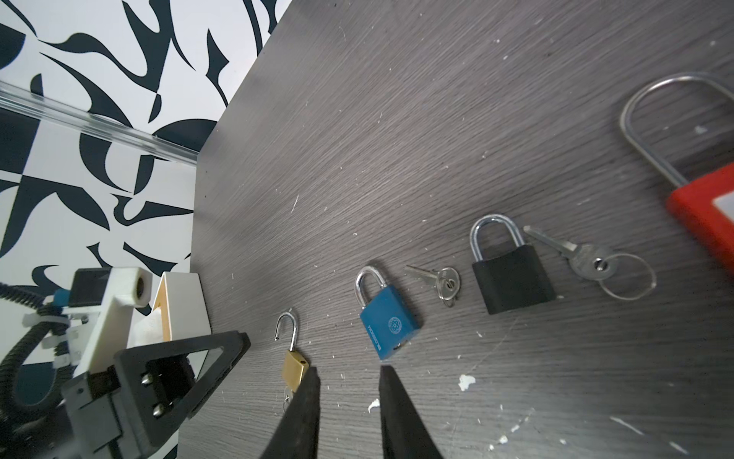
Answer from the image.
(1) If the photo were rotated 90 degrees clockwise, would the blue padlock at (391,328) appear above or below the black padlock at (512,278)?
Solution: Above.
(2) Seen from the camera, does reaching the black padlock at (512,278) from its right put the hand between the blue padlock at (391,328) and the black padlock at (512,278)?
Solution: No.
